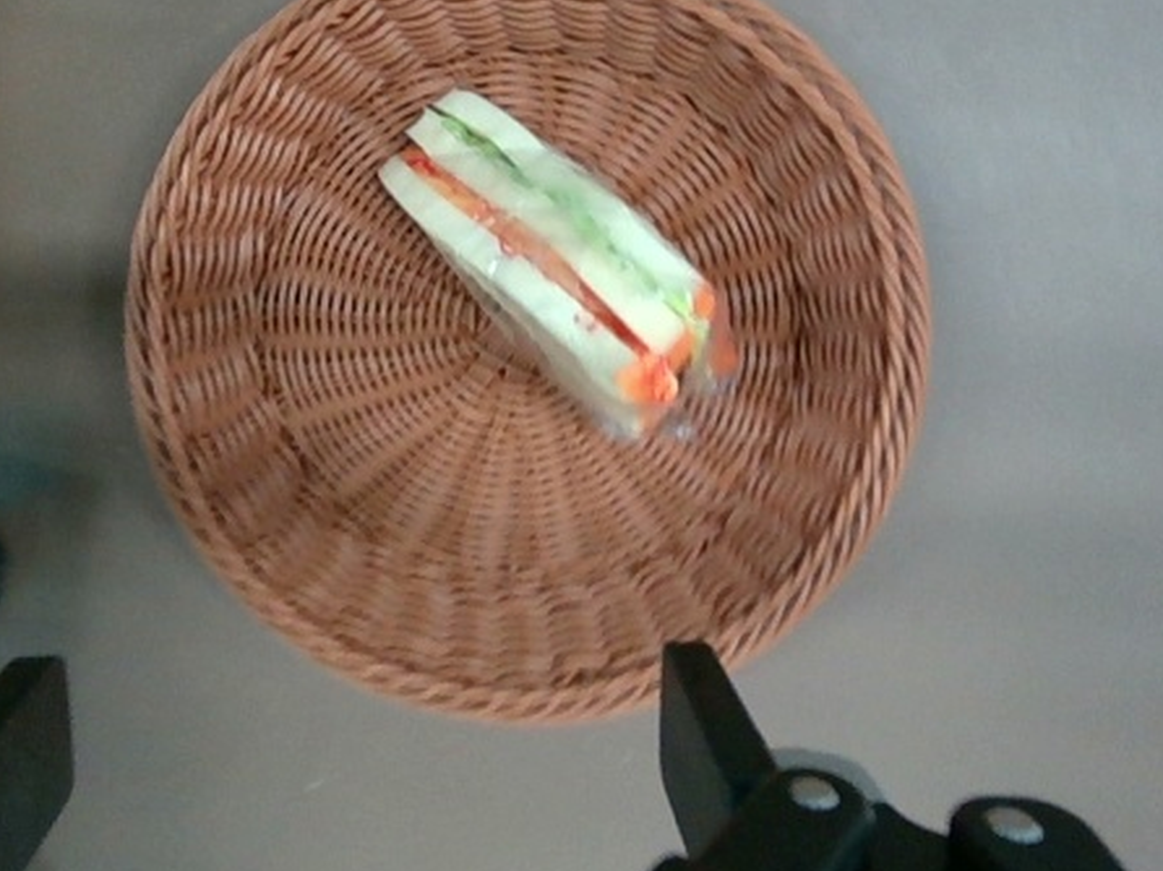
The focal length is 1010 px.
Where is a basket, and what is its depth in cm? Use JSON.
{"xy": [275, 460], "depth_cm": 41.8}
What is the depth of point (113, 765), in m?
0.46
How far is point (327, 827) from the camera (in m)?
0.46
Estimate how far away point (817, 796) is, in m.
0.10
